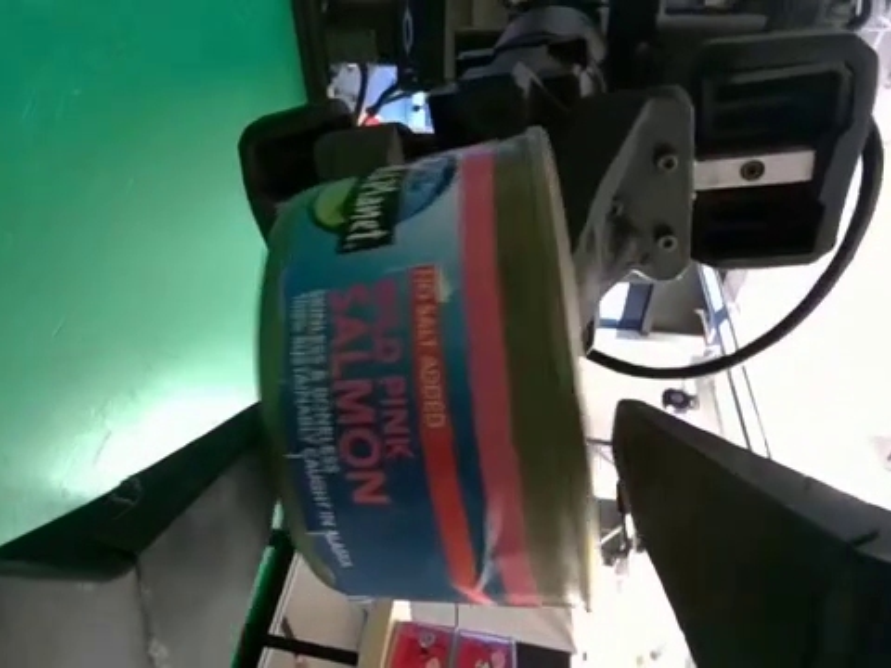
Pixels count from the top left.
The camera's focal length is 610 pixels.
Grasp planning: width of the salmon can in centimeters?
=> 4.5 cm
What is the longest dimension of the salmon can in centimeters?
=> 7.1 cm
